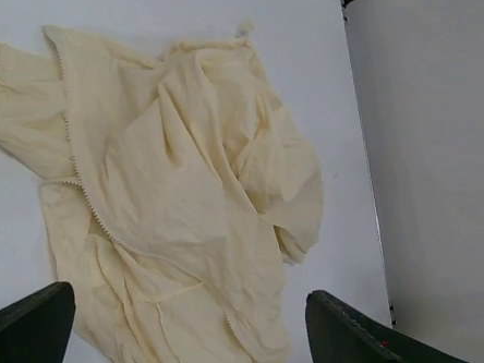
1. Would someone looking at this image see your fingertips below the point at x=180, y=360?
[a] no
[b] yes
[a]
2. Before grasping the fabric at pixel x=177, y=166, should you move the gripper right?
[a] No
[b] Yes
[a]
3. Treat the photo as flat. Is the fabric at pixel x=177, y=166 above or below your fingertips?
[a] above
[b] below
[a]
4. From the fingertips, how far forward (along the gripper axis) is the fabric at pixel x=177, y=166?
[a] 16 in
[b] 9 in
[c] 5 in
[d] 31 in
[b]
